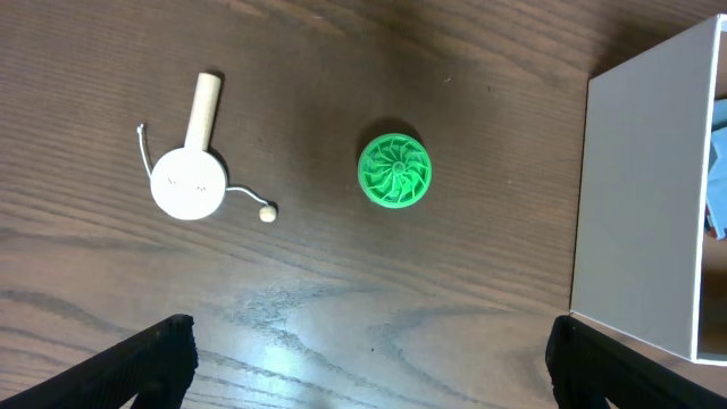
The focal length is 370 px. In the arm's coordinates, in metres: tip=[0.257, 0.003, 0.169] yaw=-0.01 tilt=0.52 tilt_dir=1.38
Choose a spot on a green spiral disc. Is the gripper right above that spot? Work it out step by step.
Green spiral disc: pixel (394, 165)
Going straight down, the gripper lands at: (339, 262)
Offset right in the image ≈ 0.035 m
Offset up in the image ≈ 0.069 m
Image right, in the arm's axes = (cos(yaw), sin(yaw)) = (cos(-0.01), sin(-0.01)) = (1.000, -0.010)
Image up, in the arm's axes = (-sin(yaw), cos(yaw)) = (0.010, 1.000)
Move = offset right × image right + offset up × image up = 0.035 × (1.000, -0.010) + 0.069 × (0.010, 1.000) = (0.036, 0.069) m
Goal = tip + move = (0.257, 0.003) + (0.036, 0.069) = (0.293, 0.072) m
Length of the move = √(0.036² + 0.069²) = 0.078 m
Lined up (within 0.02 m)? 0.078 ≥ 0.02, so no
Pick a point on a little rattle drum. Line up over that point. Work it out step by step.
Little rattle drum: pixel (187, 176)
Going straight down, the gripper lands at: (339, 262)
Offset right in the image ≈ -0.108 m
Offset up in the image ≈ 0.060 m
Image right, in the arm's axes = (cos(yaw), sin(yaw)) = (cos(-0.01), sin(-0.01)) = (1.000, -0.010)
Image up, in the arm's axes = (-sin(yaw), cos(yaw)) = (0.010, 1.000)
Move = offset right × image right + offset up × image up = -0.108 × (1.000, -0.010) + 0.060 × (0.010, 1.000) = (-0.107, 0.061) m
Goal = tip + move = (0.257, 0.003) + (-0.107, 0.061) = (0.150, 0.064) m
Length of the move = √((-0.107)² + 0.061²) = 0.123 m
Lined up already (within 0.02 m)? 0.123 ≥ 0.02, so no
